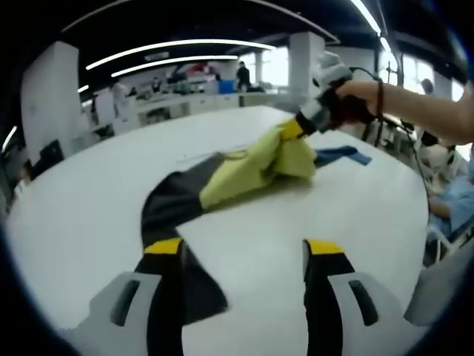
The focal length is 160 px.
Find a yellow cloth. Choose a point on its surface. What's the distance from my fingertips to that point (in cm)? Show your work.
Where the fingertips would meet: pixel (239, 235), depth ≈ 12.4 cm
Yellow cloth: pixel (278, 153), depth ≈ 28.9 cm
Ahead = object depth − fingertip depth = 28.9 − 12.4 = 16.5 cm
Right of the fingertips ≈ 7.0 cm
Down from the fingertips ≈ -8.8 cm
Straight-line distance = √(ahead² + right² + down²) = √(16.5² + 7.0² + (-8.8)²) = 20.0 cm
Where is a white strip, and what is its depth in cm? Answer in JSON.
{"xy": [195, 57], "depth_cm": 446.4}
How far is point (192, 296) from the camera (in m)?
0.134
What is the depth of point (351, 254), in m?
0.170
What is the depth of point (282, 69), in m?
4.202
